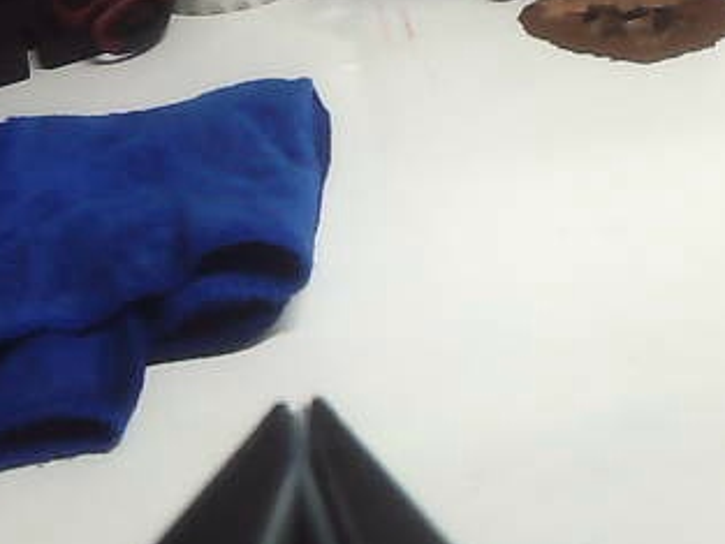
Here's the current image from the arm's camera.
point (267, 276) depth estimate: 35.1 cm
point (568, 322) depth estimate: 34.8 cm
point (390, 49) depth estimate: 53.2 cm
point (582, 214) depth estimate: 39.2 cm
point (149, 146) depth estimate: 45.2 cm
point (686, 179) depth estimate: 39.7 cm
